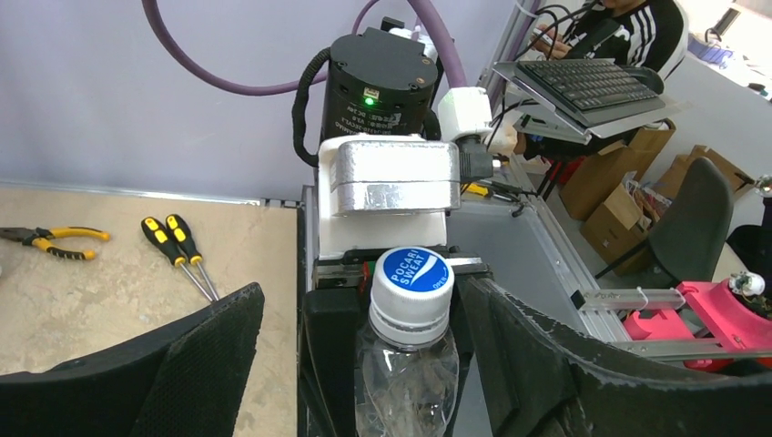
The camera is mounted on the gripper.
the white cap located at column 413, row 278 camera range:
142 millimetres.
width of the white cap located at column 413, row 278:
29 millimetres.
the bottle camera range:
155 millimetres.
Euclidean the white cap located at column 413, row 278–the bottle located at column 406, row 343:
31 millimetres.
